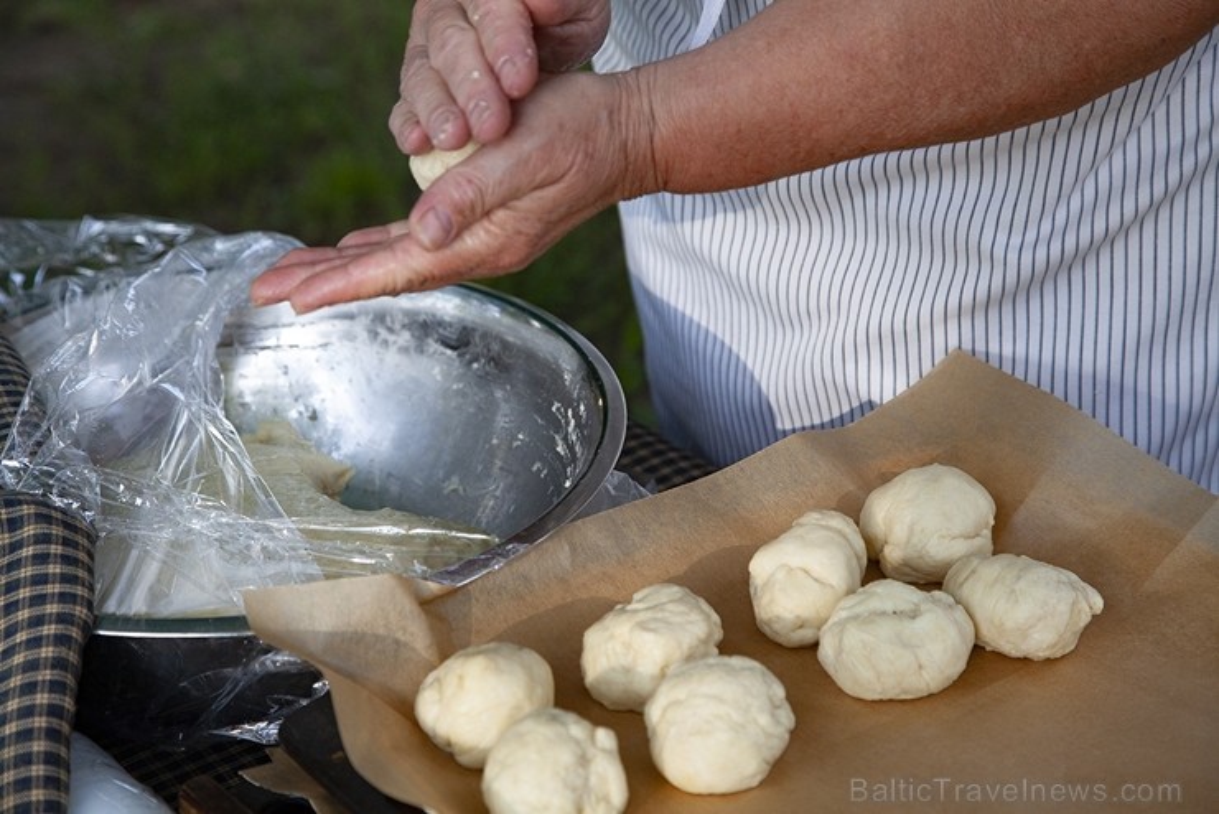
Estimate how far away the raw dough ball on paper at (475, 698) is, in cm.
108.8
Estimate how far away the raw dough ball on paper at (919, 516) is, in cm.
119.1
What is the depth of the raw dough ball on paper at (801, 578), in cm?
115.3
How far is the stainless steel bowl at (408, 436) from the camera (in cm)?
132.2
